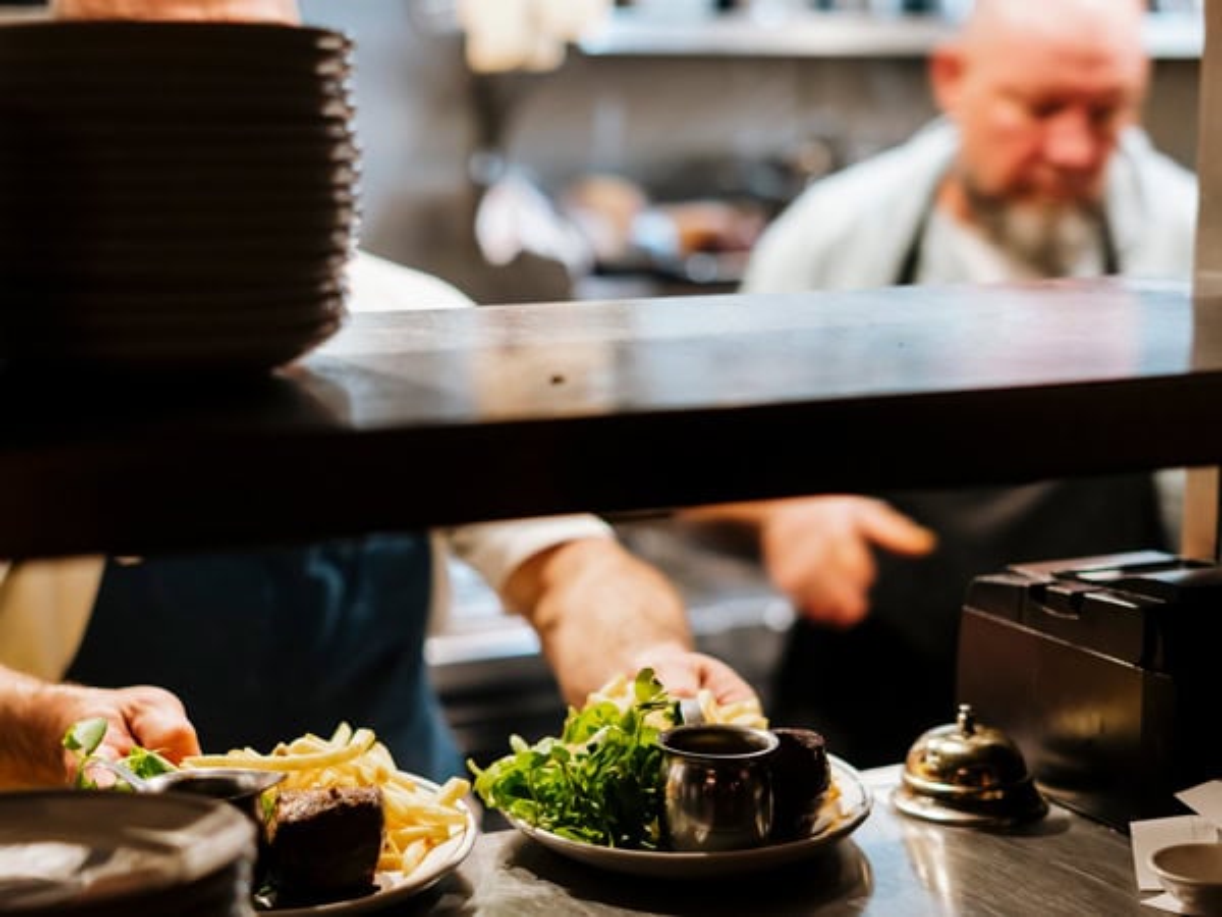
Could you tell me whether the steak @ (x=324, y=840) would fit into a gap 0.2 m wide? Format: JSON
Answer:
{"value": true}
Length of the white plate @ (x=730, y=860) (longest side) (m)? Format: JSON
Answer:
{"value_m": 0.24}
